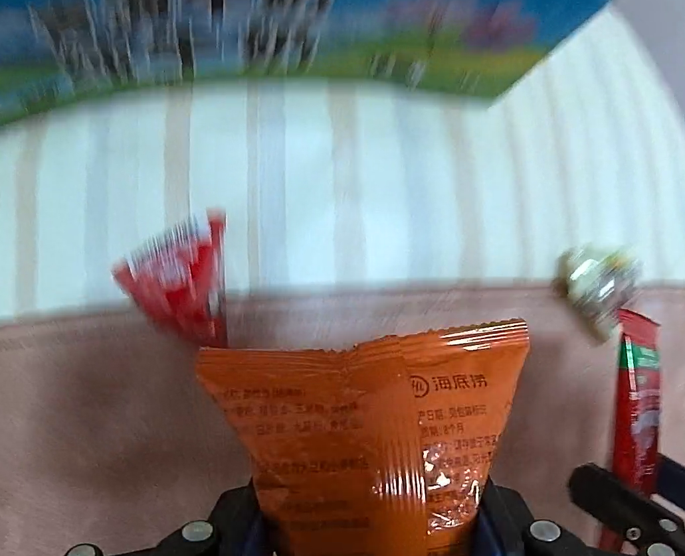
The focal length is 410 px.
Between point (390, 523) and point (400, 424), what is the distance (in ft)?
0.073

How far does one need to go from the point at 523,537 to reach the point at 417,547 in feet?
0.079

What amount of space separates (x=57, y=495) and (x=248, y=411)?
162 millimetres

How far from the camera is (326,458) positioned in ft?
0.256

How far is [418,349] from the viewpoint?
3.46 inches

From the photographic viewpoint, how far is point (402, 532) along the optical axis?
0.246 feet

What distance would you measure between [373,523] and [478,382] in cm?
3.8

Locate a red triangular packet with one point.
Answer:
(179,282)

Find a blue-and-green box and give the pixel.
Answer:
[232, 20]

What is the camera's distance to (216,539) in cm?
7.0

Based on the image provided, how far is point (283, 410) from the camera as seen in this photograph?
0.082 m

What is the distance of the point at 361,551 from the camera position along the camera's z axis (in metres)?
0.075

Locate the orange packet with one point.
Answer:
(364, 465)

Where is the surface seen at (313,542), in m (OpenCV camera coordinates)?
(-0.007, 0.057, 0.076)

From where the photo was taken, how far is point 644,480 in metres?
0.157

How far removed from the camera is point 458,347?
0.088 m

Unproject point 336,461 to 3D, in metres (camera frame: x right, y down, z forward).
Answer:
(-0.002, 0.037, 0.078)
